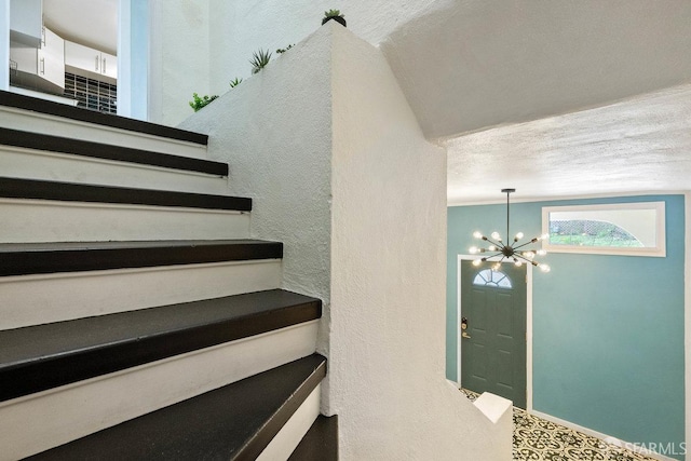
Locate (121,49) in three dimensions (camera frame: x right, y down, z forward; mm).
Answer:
(-2443, -1978, 3393)

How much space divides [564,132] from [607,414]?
4.26m

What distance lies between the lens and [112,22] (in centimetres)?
480

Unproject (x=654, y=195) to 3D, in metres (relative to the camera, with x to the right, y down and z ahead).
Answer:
(3.49, -0.39, 3.51)

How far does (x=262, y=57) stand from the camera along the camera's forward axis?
1.38m

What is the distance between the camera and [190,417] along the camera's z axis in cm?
69

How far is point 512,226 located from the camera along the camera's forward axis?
4.57 metres

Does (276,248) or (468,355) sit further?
(468,355)

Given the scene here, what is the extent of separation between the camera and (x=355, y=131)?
3.45 feet

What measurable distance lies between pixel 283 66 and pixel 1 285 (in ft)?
3.48

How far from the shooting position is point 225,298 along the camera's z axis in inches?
41.1

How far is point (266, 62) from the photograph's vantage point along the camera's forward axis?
1337 millimetres

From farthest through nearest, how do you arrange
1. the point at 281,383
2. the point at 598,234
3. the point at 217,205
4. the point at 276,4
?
the point at 598,234 → the point at 276,4 → the point at 217,205 → the point at 281,383

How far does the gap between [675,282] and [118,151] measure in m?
5.05

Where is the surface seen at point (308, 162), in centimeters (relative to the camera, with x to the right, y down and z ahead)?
(-13, -23, 107)

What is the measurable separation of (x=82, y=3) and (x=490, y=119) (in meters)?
5.97

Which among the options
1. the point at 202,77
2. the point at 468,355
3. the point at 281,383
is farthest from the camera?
the point at 468,355

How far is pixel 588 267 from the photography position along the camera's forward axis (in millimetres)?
3934

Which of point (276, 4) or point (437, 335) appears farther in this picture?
point (276, 4)

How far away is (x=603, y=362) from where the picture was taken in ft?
12.5

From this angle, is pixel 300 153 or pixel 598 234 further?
pixel 598 234

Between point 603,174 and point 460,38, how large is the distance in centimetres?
206

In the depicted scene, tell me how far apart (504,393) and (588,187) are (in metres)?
3.24
